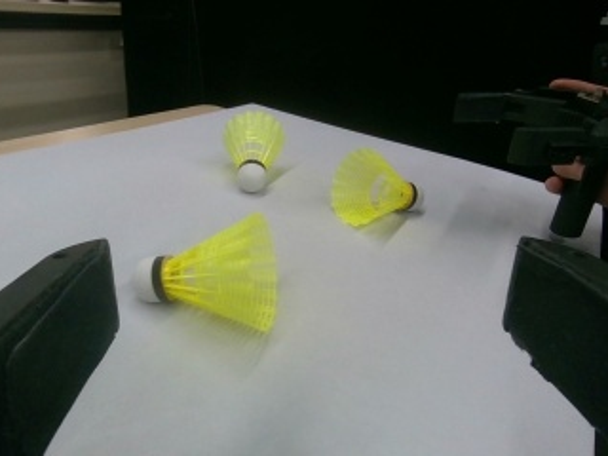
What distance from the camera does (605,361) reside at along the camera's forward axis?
7.2cm

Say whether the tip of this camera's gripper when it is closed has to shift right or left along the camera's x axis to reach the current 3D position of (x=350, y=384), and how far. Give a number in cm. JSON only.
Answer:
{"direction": "right", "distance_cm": 2.2}

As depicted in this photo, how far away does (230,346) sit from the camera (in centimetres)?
21.2

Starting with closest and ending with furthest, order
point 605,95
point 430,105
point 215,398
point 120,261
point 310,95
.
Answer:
point 215,398 → point 120,261 → point 605,95 → point 430,105 → point 310,95

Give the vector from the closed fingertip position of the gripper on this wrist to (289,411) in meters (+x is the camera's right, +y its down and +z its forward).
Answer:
(-0.007, 0.076, 0.072)

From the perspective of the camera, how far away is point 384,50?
83.3cm

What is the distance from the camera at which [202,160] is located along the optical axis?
17.01 inches

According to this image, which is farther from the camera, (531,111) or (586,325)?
(531,111)

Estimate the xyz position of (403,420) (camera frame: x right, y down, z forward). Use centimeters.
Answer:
(4.5, 8.8, 19.1)

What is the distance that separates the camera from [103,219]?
0.302m

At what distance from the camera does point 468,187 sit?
0.464m

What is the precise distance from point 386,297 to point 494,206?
0.720 feet

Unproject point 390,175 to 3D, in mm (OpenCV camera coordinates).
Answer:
(71, -43, 349)

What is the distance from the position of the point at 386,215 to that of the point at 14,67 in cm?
132.9

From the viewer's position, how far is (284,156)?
475 mm

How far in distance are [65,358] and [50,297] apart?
0.036ft

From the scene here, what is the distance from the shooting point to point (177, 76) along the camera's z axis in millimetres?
1343

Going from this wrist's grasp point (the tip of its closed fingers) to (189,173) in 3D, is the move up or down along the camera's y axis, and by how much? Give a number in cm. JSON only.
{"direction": "up", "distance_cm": 6.0}

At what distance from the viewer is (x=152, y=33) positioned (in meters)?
1.277

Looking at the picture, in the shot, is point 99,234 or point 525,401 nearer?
point 525,401

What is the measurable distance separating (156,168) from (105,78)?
1.250m

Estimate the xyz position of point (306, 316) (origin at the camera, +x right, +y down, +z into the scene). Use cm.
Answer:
(0.1, 5.2, 24.3)

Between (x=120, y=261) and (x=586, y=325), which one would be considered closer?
(x=586, y=325)

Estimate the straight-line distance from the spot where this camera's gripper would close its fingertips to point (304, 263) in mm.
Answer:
180

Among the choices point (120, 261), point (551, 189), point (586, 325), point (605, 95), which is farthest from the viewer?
point (551, 189)

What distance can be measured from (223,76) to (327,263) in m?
1.121

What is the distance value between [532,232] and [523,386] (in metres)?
0.206
